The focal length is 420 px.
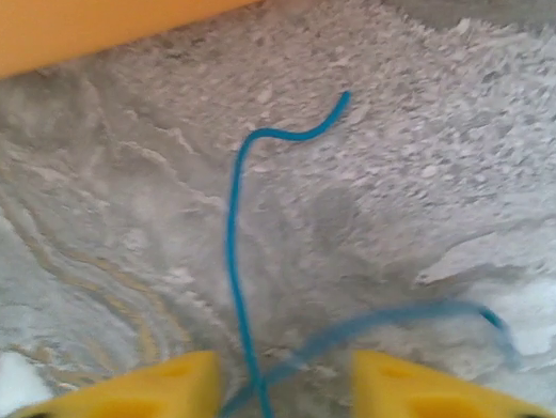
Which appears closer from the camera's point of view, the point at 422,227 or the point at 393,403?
the point at 393,403

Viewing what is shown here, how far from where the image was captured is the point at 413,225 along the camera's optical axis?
0.09m

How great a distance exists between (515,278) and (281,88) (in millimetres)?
67

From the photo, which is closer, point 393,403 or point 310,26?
point 393,403

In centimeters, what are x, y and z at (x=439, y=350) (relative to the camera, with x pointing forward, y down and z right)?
(9.0, 3.1, 3.5)

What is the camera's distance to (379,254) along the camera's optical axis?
9.4 centimetres

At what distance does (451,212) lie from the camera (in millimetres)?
91

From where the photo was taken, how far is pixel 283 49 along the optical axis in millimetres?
101

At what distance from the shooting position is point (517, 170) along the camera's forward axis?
3.49 inches

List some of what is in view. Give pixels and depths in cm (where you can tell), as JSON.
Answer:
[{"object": "blue cable", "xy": [233, 237]}, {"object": "orange tray wall", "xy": [91, 2], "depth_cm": 7.5}]

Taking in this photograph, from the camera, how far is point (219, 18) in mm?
105

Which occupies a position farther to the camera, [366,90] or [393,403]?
[366,90]

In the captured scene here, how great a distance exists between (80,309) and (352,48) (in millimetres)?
94

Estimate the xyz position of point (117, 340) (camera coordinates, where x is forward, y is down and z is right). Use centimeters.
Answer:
(10.6, 3.4, -4.1)

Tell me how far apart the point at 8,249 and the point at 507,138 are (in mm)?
129

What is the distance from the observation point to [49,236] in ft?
0.37

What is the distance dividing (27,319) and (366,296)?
0.09 m

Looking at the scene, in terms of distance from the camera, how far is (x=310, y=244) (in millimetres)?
97
